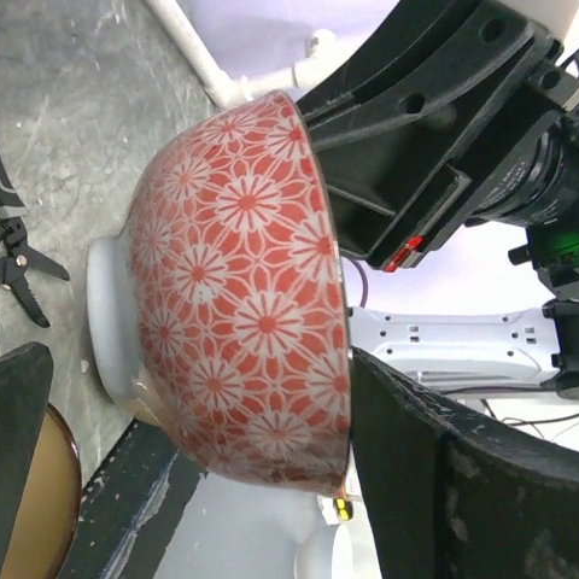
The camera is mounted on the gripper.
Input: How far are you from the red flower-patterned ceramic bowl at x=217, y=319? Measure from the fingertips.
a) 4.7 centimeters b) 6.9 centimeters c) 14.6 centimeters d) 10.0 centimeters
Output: a) 4.7 centimeters
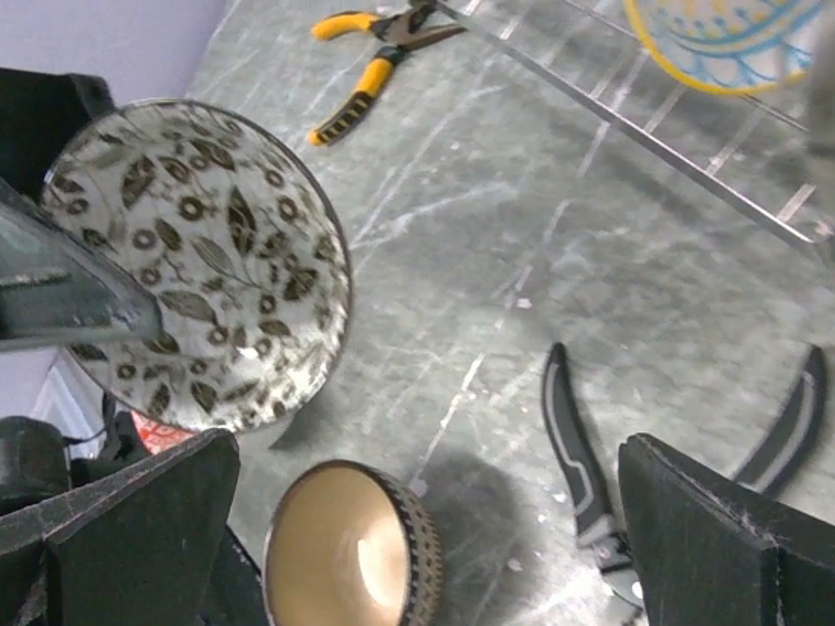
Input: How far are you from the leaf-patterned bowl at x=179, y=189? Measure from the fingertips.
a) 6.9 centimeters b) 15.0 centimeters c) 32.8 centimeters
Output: b) 15.0 centimeters
